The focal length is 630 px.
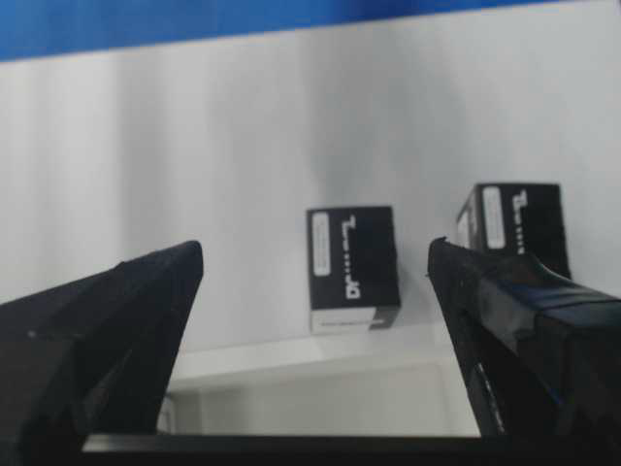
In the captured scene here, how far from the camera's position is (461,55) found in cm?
43.5

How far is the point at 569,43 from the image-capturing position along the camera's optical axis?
437 mm

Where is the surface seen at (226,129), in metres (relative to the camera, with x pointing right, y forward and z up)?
(-0.054, 0.422, 0.075)

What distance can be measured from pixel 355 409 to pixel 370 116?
0.199m

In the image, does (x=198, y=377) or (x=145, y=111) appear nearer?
(x=198, y=377)

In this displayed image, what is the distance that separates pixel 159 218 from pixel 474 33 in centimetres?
25.2

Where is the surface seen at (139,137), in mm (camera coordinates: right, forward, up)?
(-112, 422, 70)

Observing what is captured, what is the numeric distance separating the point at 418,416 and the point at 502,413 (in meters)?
0.321

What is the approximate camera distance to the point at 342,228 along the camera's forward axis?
340 mm

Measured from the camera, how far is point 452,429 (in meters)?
0.427

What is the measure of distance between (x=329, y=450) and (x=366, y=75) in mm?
387

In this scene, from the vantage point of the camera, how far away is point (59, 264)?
395mm

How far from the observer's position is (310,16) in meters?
0.522

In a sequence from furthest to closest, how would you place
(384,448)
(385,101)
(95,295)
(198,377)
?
(385,101) → (198,377) → (95,295) → (384,448)

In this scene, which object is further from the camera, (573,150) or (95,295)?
(573,150)

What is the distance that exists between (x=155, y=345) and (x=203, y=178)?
0.940 ft

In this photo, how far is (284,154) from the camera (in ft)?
1.361

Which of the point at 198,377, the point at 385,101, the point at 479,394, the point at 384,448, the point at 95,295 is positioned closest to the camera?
the point at 384,448

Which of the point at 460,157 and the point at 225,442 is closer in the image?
the point at 225,442

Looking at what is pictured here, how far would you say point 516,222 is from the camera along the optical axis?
1.113ft

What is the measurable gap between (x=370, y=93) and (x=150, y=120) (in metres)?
0.149

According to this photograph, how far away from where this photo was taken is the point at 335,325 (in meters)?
0.354

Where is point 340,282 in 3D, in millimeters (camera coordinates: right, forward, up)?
(17, 330, -21)
